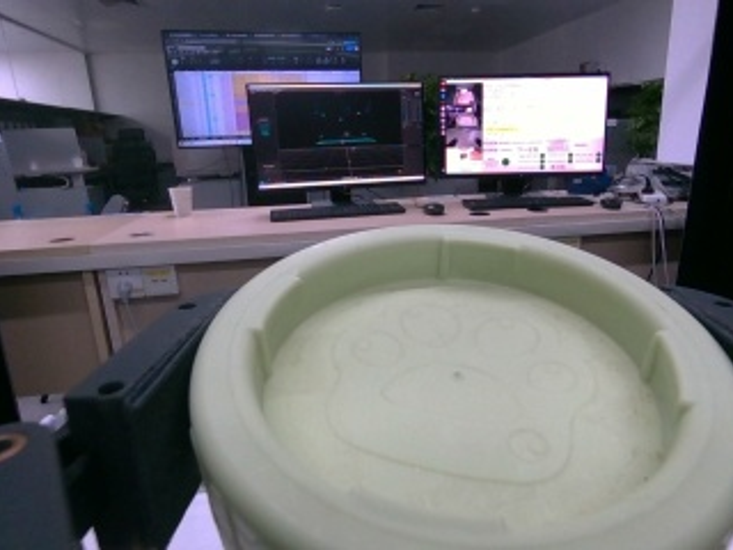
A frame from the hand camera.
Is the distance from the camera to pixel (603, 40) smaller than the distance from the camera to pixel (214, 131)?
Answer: No
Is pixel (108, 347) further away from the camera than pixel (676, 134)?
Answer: No
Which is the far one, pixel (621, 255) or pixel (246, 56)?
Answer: Probably pixel (246, 56).
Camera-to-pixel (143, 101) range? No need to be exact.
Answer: It's about 5.2 m away.
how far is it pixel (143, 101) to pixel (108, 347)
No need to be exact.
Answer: approx 4.5 m
